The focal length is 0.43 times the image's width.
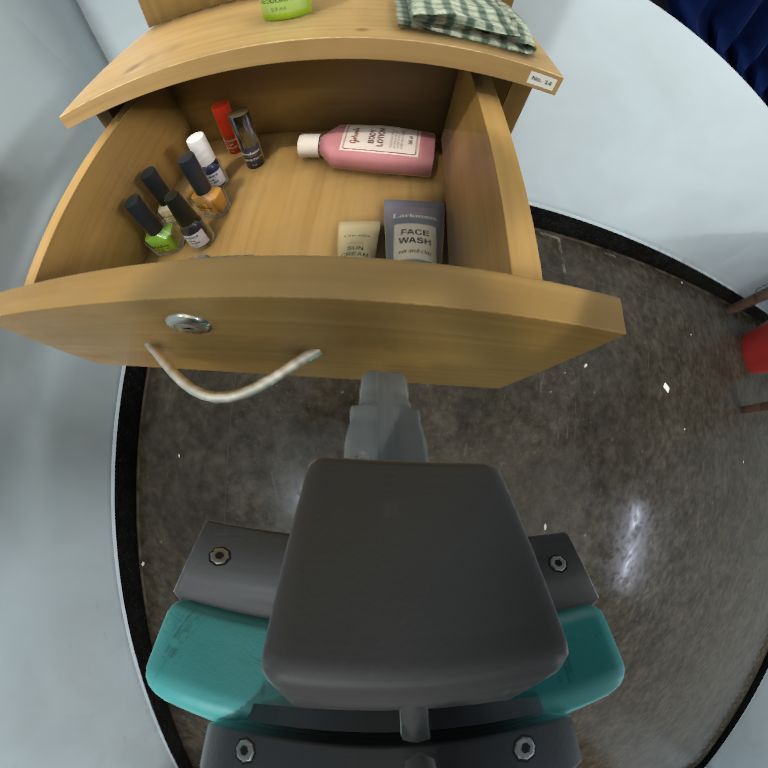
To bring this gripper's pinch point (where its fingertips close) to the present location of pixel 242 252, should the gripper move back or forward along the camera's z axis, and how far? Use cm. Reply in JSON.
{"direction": "forward", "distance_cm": 9.3}

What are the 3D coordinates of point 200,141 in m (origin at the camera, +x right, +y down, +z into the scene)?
(-0.167, -0.220, 0.207)

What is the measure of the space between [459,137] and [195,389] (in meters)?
0.284

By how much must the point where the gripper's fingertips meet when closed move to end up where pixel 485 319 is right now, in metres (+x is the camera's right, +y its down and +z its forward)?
(0.040, -0.026, -0.047)

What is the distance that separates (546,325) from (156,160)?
381 mm

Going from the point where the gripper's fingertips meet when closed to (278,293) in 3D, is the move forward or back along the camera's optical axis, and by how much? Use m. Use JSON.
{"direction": "back", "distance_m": 0.058}

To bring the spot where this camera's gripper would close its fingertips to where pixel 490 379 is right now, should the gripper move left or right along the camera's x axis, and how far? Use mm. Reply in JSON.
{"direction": "right", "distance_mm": 80}

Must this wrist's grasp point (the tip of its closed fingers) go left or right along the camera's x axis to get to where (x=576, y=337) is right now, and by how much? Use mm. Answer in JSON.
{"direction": "right", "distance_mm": 88}

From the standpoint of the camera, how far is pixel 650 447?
30.97 inches

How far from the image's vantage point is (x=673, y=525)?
747 mm

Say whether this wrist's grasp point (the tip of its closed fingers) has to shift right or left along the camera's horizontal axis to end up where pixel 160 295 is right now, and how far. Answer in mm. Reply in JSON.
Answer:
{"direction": "left", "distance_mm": 90}

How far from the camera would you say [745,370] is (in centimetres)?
88.2

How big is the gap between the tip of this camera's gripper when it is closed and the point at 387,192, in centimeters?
21.7

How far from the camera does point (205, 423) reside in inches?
28.82

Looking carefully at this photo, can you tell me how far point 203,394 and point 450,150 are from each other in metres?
0.301

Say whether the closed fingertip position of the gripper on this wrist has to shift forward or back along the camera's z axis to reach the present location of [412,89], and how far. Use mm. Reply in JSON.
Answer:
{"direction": "forward", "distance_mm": 66}

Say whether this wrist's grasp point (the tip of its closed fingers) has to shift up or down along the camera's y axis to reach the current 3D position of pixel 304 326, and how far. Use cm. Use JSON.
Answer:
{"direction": "up", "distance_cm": 2.7}

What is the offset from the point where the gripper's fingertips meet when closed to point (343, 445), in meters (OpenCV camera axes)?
(-0.093, 0.141, 0.576)

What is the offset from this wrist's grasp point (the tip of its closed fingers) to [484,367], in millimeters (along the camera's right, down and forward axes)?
(64, -11, 31)

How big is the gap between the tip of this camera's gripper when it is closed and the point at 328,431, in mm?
603
